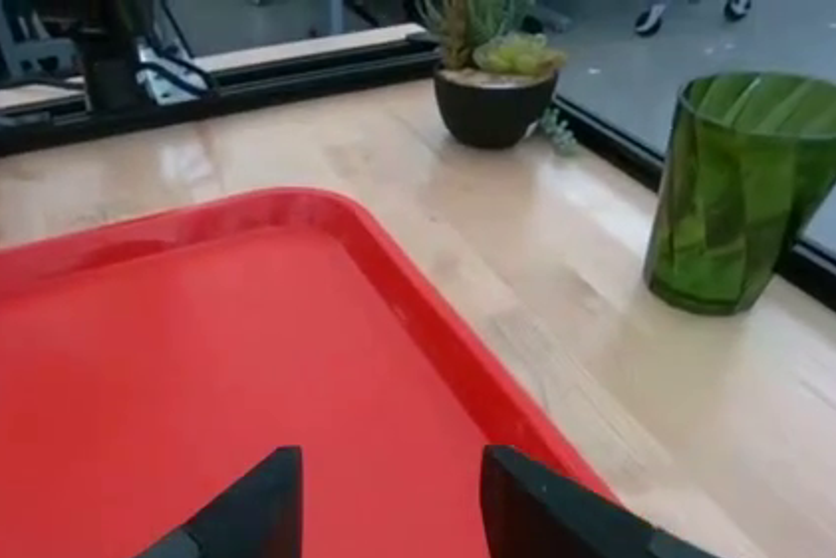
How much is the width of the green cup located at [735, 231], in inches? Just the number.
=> 3.2
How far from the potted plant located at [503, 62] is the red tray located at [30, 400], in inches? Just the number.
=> 16.7
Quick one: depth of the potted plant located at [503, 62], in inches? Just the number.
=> 19.8
